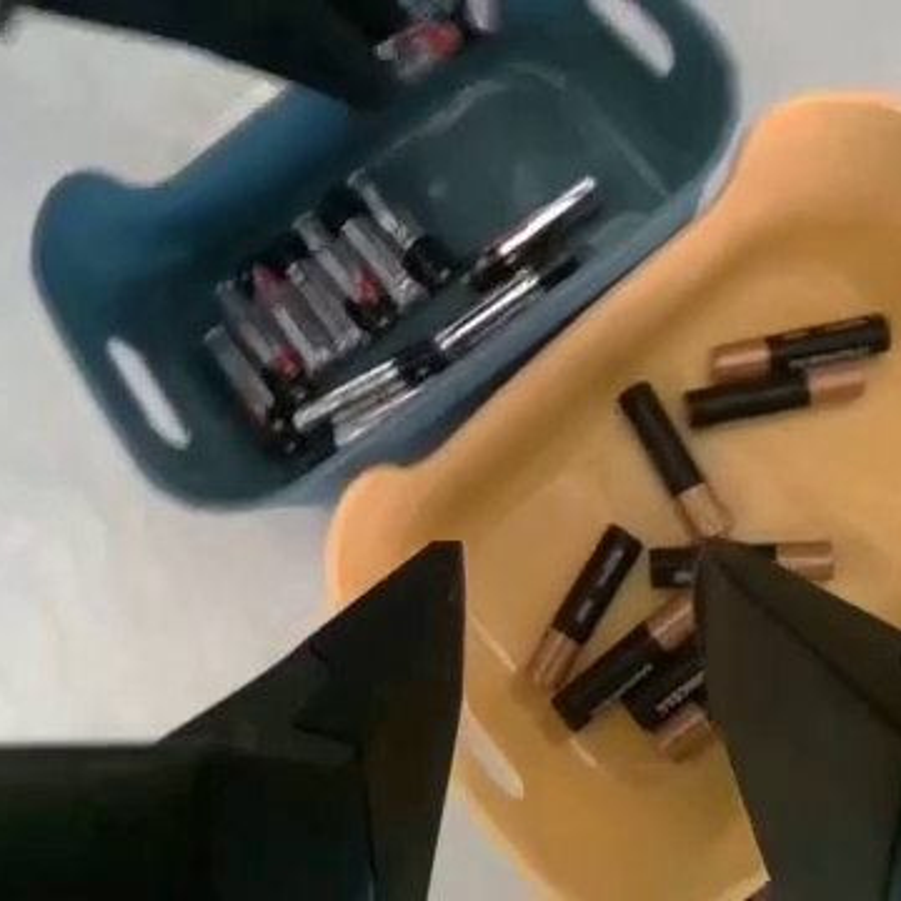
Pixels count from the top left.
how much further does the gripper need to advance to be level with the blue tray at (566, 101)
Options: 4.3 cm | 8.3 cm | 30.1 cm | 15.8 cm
15.8 cm
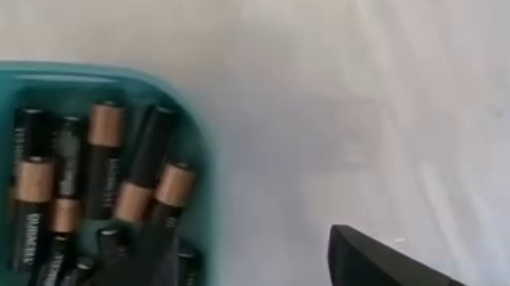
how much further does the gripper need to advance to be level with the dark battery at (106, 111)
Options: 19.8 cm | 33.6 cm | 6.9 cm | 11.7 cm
6.9 cm
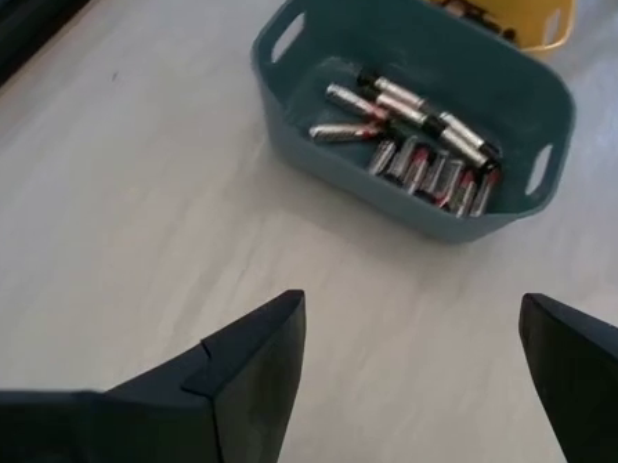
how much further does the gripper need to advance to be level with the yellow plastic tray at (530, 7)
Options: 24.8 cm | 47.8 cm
24.8 cm
